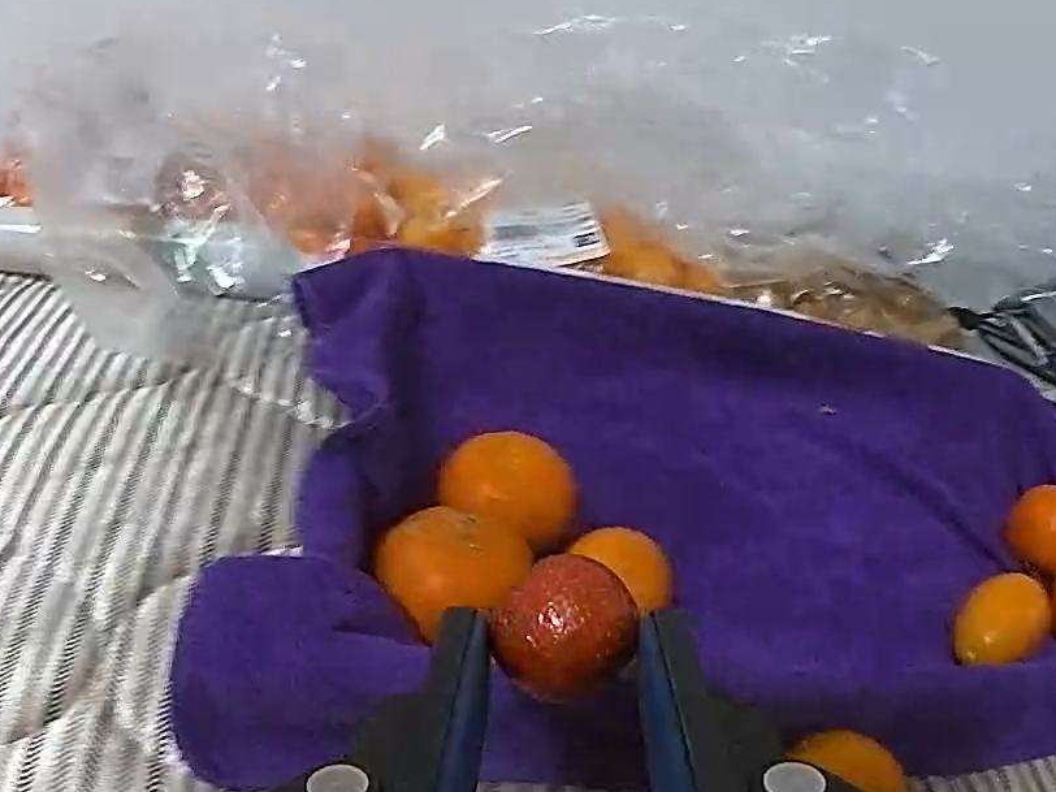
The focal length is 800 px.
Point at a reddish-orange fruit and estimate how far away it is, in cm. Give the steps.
Position in the image: (570, 619)
Edges: (513, 680), (615, 578)
Span in pixels = sqrt((615 - 513)**2 + (680 - 578)**2) = 144 px
Real span ~ 2.2 cm
Distance = focal length * real span / span in pixels = 800 * 2.2 / 144 = 12.2 cm
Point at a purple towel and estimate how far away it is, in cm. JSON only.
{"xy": [830, 485], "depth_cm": 30.9}
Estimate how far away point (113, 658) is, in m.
0.177
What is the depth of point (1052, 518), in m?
0.268
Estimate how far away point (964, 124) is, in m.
0.494
